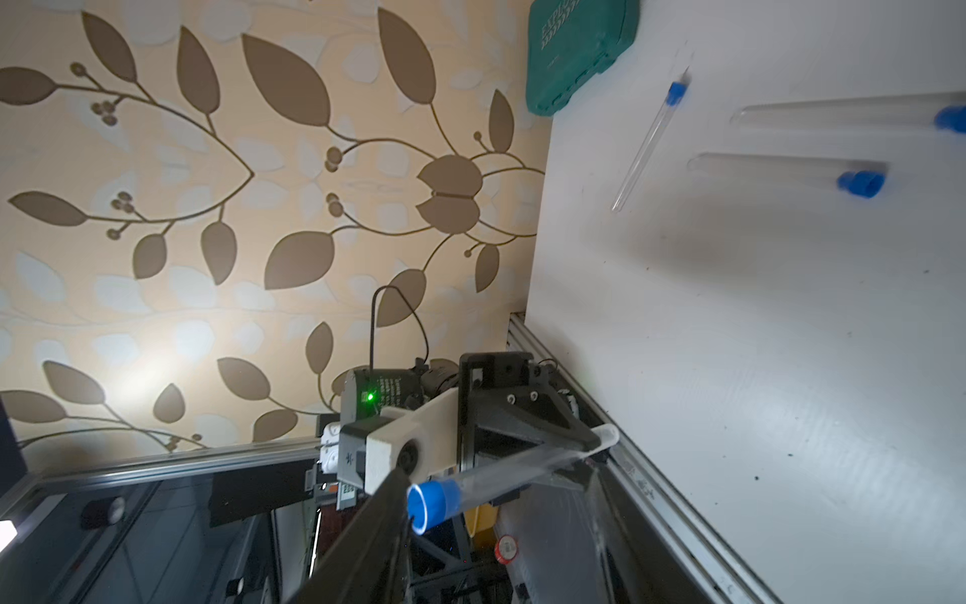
Would the hand remain short of the tube at (675, 93) following a 60 cm forward move along its axis? Return a boolean.
Answer:
false
How much should the hand move in the plane perpendicular to the gripper's axis to point right at the tube at (675, 93) in cm?
Answer:
19.8 cm to the right, 10.8 cm up
As seen by the hand camera, should the hand move up or down to line up on the blue stopper at (863, 183)?
Answer:
up
The blue stopper at (863, 183) sits on which side of the fingers, left or right?
Answer:
right
How far ahead along the tool axis is the blue stopper at (863, 183) from the TCP in cm?
Answer:
around 18.1 cm
